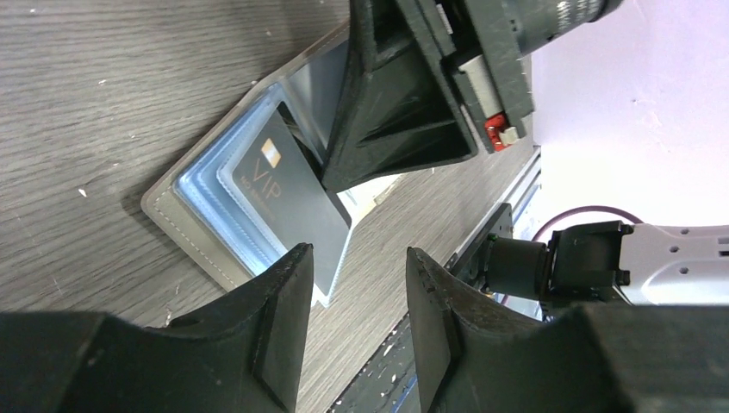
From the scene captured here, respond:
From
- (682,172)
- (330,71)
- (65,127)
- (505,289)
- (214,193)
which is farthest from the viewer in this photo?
(682,172)

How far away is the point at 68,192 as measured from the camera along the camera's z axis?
117 millimetres

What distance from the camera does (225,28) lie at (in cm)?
15.5

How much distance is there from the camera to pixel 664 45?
0.488 metres

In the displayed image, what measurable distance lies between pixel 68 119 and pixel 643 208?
0.716m

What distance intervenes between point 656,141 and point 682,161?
0.046 meters

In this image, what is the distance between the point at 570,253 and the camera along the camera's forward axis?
13.71 inches

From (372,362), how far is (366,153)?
16.4 cm

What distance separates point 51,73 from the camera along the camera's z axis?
0.111m

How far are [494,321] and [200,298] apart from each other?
0.418 feet

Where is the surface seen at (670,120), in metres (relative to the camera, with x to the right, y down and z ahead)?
(0.432, -0.122, 0.520)

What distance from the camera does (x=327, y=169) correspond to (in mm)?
182

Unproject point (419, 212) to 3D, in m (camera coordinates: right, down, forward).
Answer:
(0.045, 0.005, 0.305)

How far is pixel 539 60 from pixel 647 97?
0.512 ft

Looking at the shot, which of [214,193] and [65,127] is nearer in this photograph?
[65,127]

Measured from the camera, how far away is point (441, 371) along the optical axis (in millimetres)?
80

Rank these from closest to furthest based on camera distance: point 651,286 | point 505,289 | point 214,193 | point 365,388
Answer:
1. point 214,193
2. point 365,388
3. point 651,286
4. point 505,289

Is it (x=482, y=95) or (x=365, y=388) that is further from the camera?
(x=365, y=388)

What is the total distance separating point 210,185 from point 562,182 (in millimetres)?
640

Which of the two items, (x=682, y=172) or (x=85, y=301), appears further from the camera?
(x=682, y=172)

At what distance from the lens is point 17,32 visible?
10.5 cm

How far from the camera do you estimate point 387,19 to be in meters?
0.126

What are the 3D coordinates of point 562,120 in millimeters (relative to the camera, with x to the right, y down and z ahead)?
(316, -138, 593)
